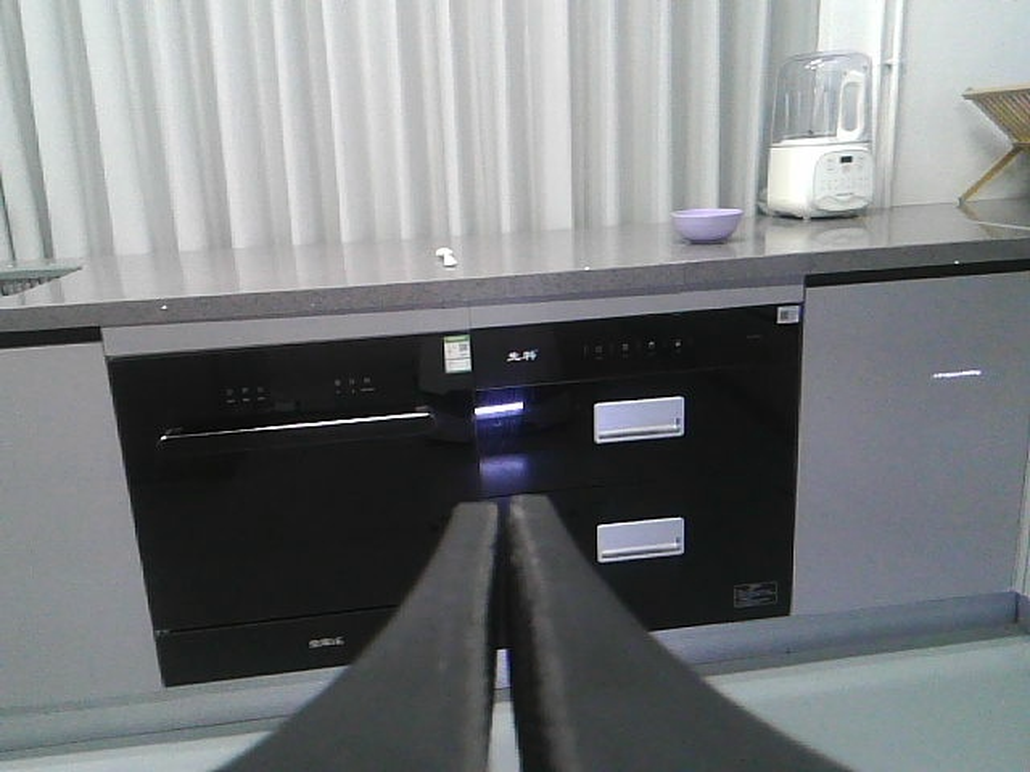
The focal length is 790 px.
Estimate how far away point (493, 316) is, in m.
1.330
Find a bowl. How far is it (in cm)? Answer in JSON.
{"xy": [705, 225], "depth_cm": 148.8}
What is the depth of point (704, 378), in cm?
140.6
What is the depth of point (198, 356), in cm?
128.5
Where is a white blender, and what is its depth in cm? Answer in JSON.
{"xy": [821, 153], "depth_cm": 173.7}
